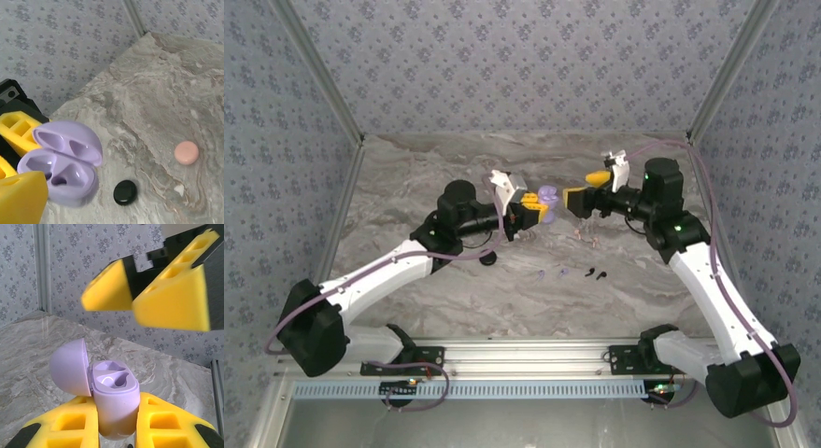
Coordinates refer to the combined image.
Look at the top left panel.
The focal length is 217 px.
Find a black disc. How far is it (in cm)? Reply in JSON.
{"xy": [126, 191], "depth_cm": 42.1}
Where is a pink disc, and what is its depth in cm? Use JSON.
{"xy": [186, 153], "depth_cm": 42.8}
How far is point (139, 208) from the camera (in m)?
0.41
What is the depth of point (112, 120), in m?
0.61
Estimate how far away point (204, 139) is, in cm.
45.5
